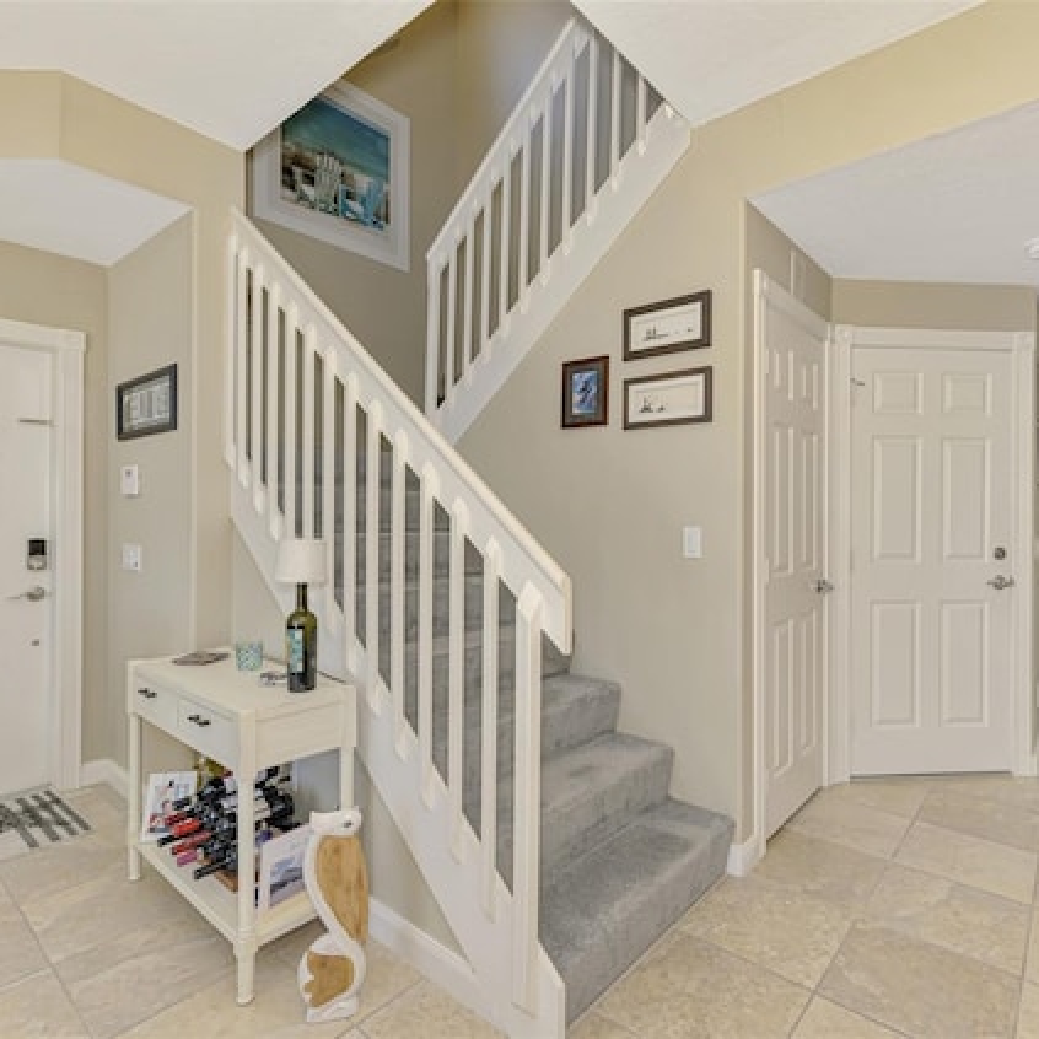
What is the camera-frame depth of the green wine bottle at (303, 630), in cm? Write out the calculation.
Opposite edges: (301, 582), (301, 692)
Physical size across the line of sight ≈ 31.3 cm
Size in pixels = 692 - 582 = 110 px
Focal length ≈ 680 px
Depth = focal length × physical size / size in pixels = 680 × 31.3 / 110 = 193.5 cm
